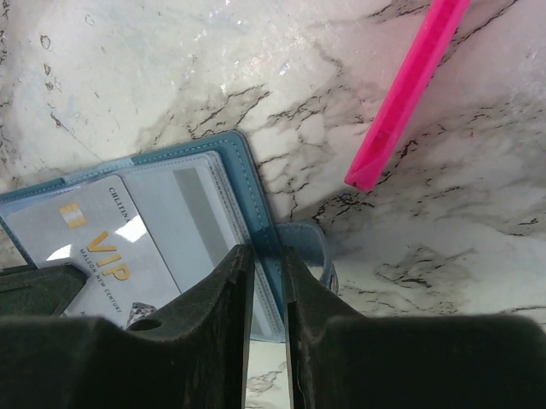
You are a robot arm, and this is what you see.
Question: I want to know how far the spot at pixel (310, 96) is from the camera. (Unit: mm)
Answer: 121

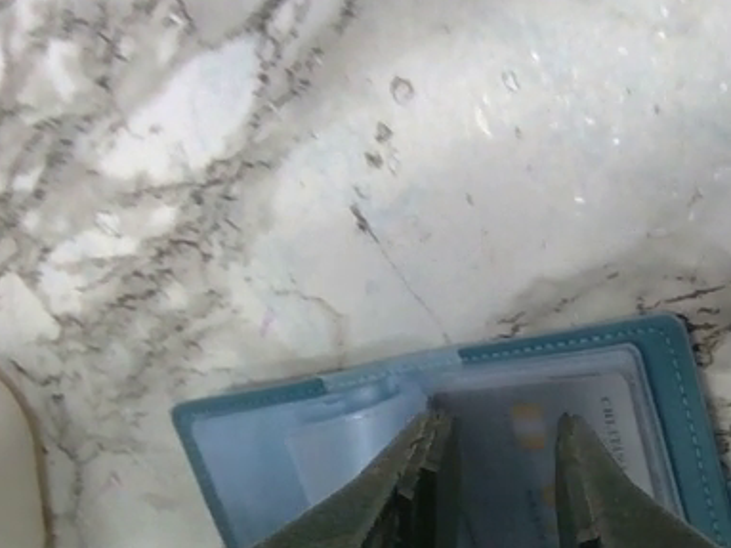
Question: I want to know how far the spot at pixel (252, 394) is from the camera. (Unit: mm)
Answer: 232

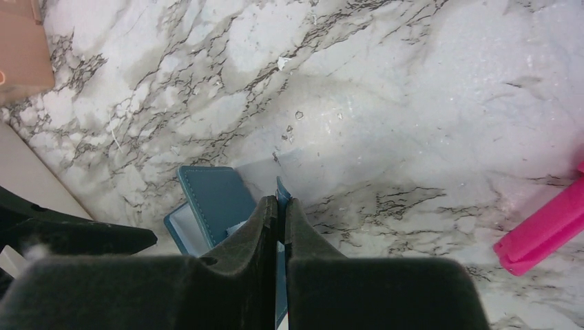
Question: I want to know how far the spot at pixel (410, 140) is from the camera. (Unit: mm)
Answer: 173

